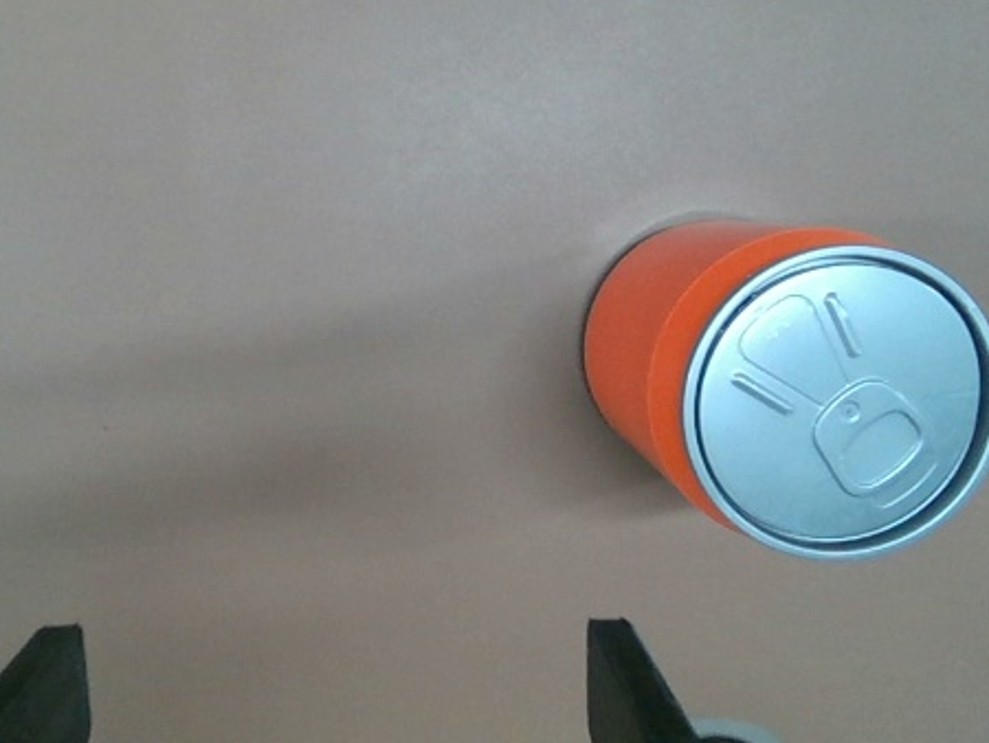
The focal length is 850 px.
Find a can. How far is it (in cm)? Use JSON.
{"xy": [807, 376], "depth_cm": 43.3}
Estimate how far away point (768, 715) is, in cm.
67.9
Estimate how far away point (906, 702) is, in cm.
67.6
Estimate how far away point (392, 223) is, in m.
0.624
